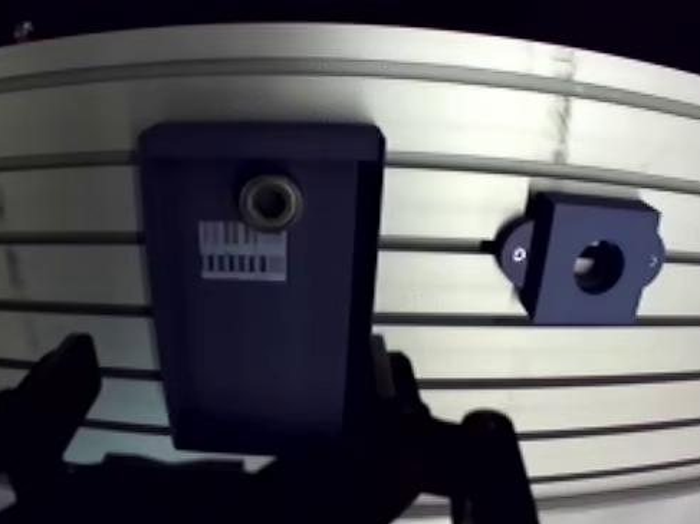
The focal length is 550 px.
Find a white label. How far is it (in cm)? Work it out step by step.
Location: (242, 251)
Endpoints: (200, 251), (285, 251)
Size in pixels = 285 - 200 = 85 px
True size: about 4.9 cm
Depth = focal length * true size / size in pixels = 550 * 4.9 / 85 = 31.7 cm
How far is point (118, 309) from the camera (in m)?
0.350
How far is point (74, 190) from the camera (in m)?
0.305
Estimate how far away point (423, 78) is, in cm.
28.3
